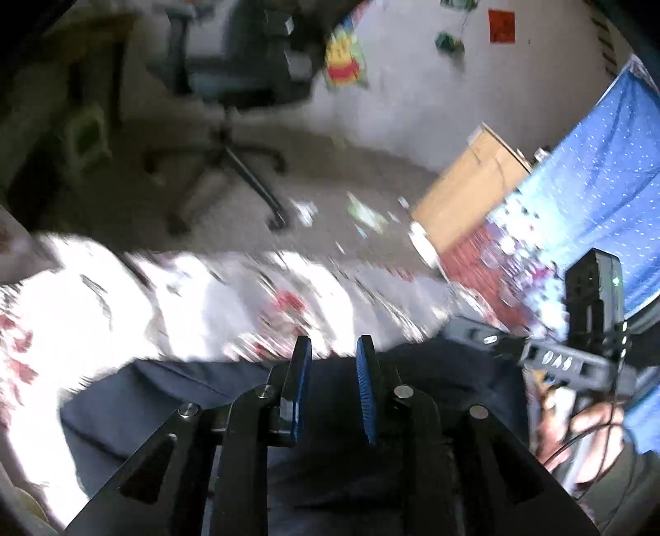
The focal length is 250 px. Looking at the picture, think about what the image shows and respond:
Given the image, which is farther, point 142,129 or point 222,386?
point 142,129

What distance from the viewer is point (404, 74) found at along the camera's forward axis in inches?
46.68

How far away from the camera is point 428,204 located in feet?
4.432

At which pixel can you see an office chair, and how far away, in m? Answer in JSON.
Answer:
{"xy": [231, 83], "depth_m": 0.429}

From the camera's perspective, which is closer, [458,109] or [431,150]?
[458,109]

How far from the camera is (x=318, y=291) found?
0.227m

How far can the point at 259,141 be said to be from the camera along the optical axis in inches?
45.40

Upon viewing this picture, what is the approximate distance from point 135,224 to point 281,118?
3.545ft

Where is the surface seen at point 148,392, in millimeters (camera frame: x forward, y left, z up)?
(120, 118, -75)

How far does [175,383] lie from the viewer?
0.133 metres

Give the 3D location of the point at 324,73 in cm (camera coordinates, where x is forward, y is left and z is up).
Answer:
(110.2, 3.9, 116.8)

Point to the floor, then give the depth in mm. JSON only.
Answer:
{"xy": [363, 215], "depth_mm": 1167}

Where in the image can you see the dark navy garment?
(173,408)

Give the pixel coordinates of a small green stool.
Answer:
(87, 132)

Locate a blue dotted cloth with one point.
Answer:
(598, 165)

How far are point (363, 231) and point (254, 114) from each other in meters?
0.970

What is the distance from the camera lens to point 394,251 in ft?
3.670

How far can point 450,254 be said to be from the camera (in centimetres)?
102.2

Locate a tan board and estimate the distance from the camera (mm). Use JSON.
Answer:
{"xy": [470, 186], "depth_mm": 1089}

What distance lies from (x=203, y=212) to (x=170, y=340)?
802mm

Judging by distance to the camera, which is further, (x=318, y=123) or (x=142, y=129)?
(x=318, y=123)

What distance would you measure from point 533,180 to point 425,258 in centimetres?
65.7

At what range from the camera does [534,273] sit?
0.714m
